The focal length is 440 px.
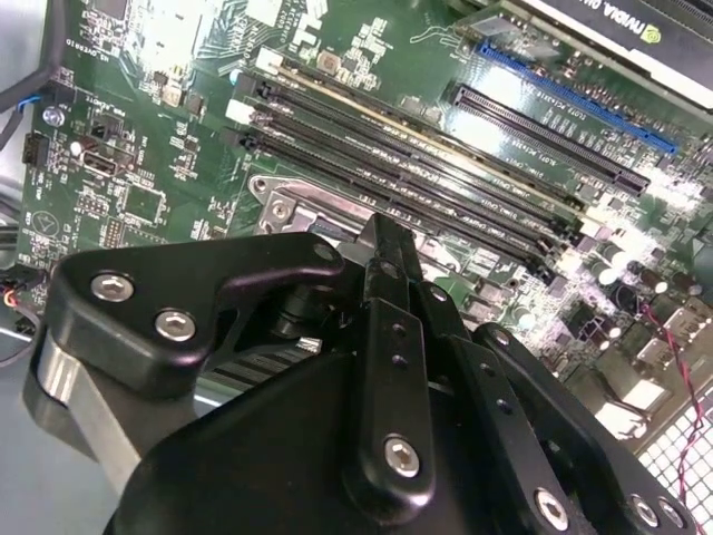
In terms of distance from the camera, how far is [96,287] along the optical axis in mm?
69

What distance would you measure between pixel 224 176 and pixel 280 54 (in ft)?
0.185

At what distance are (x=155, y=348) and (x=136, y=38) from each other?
156mm

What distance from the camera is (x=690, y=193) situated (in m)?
0.193

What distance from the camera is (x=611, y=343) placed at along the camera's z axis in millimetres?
228

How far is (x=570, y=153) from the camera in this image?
0.176 metres

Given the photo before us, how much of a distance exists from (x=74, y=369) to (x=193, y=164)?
138 mm

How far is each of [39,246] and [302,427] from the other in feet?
0.666

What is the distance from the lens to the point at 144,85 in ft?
0.582

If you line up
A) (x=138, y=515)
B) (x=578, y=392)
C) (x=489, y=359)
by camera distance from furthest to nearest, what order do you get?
(x=578, y=392) > (x=489, y=359) > (x=138, y=515)

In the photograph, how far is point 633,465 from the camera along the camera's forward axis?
89mm

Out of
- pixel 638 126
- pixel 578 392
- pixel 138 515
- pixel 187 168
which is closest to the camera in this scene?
pixel 138 515

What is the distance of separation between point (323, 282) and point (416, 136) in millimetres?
101

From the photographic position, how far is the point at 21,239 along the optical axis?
0.207m

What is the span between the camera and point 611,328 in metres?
0.210

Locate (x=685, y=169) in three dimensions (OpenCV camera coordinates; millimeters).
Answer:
(144, -41, 189)

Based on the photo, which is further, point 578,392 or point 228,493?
point 578,392

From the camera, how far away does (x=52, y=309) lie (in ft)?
0.222

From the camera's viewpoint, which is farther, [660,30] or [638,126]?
[638,126]

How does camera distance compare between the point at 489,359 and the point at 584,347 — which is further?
the point at 584,347

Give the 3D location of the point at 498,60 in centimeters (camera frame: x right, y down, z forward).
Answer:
(5.4, -7.7, 16.5)

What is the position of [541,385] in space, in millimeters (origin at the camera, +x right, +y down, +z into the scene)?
(45, 29, 105)

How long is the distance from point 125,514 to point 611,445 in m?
0.091
